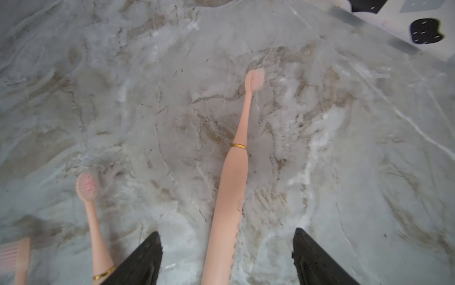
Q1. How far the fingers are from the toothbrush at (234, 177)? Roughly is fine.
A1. Around 5 cm.

